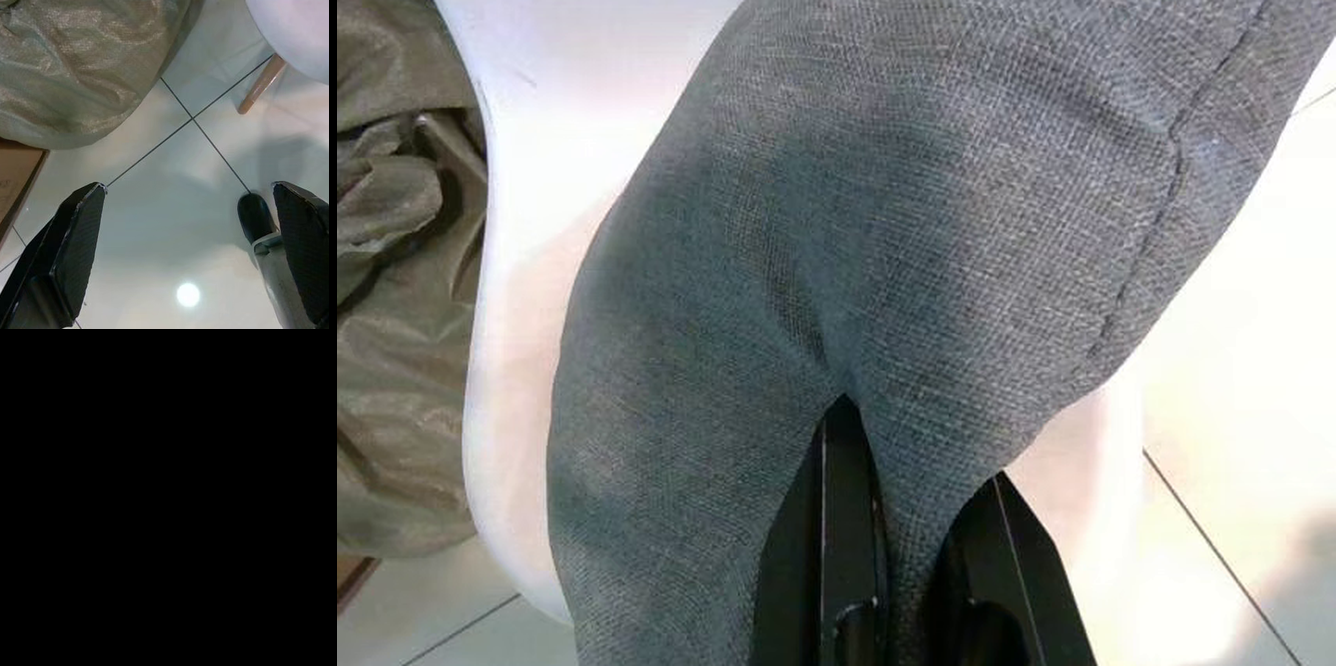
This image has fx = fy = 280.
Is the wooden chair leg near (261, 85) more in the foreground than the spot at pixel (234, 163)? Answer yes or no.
Yes

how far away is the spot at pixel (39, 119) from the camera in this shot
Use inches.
19.1

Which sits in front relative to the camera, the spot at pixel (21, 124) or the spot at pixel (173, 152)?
spot at pixel (21, 124)

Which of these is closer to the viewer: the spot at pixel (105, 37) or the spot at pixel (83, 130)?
spot at pixel (105, 37)

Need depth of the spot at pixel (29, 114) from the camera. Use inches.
18.8

